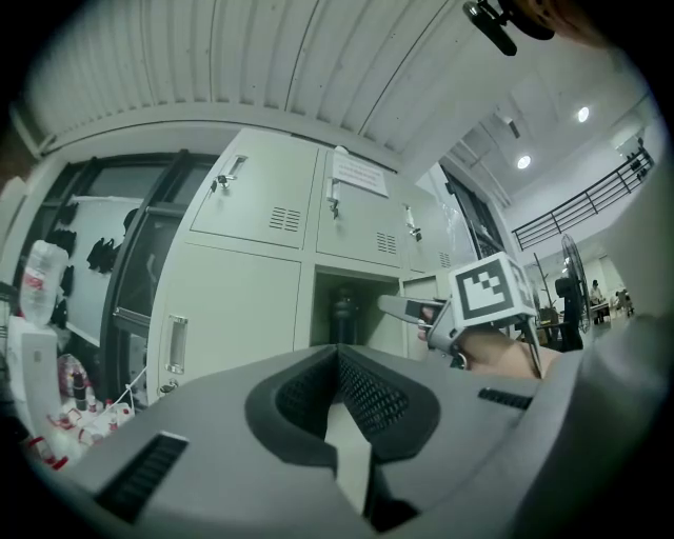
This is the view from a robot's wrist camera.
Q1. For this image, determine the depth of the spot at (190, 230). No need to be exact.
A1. The camera sees the spot at (190, 230) at a depth of 11 inches.

